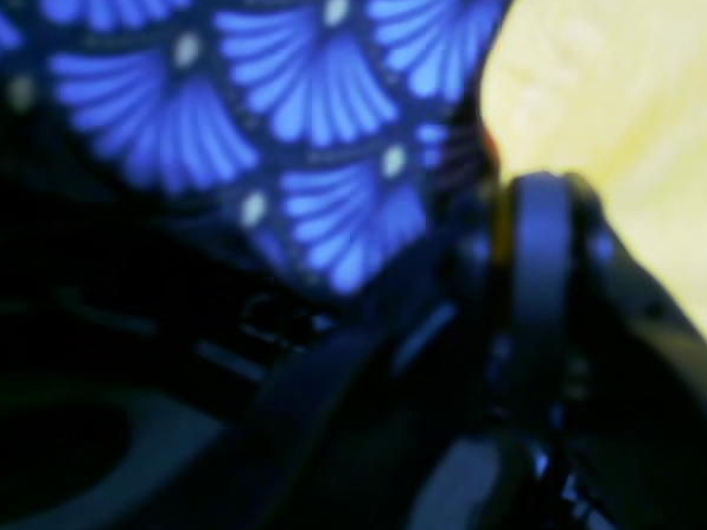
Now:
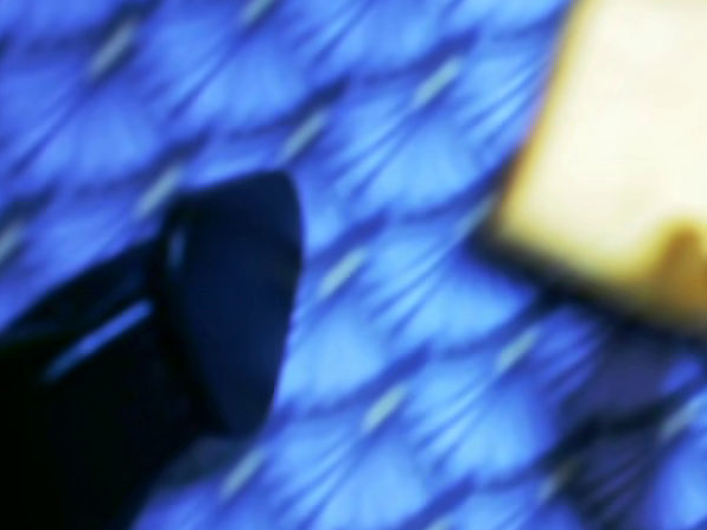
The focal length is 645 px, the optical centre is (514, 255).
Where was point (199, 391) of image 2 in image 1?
on the gripper
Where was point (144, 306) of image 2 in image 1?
on the gripper
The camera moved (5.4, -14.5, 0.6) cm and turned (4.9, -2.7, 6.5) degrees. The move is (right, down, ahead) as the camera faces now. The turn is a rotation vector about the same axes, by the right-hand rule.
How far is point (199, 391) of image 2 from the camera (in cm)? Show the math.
Match in image 1: it moves with the camera, so can't triangulate
Depth by eye ≈ 7.8 cm
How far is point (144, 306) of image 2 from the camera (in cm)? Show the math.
Match in image 1: it moves with the camera, so can't triangulate
Depth by eye ≈ 7.2 cm
